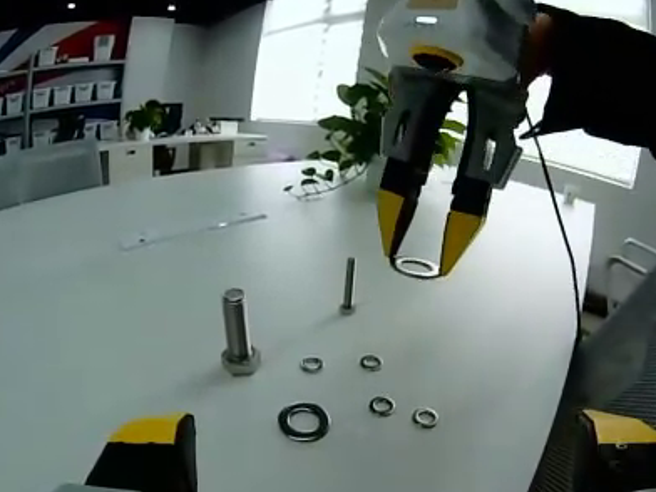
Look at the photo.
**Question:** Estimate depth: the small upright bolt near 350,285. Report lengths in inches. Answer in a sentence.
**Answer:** The z-distance from the camera to the small upright bolt near 350,285 is 14.3 inches.

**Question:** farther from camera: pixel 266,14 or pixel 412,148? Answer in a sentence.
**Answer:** Of pixel 266,14 and pixel 412,148, the one with the larger depth is pixel 266,14.

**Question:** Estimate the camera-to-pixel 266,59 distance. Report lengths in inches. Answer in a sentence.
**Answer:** Measured from the camera, pixel 266,59 is 162.1 inches away.

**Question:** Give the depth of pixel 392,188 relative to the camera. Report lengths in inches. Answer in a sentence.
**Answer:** The z-distance from the camera to pixel 392,188 is 9.0 inches.

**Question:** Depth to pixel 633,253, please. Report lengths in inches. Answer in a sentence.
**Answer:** The distance from the camera to pixel 633,253 is 51.7 inches.

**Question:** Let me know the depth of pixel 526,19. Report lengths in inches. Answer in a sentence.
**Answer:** The depth of pixel 526,19 is 4.9 inches.

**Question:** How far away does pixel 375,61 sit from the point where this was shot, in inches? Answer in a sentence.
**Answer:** From the lens, pixel 375,61 is about 114.9 inches away.

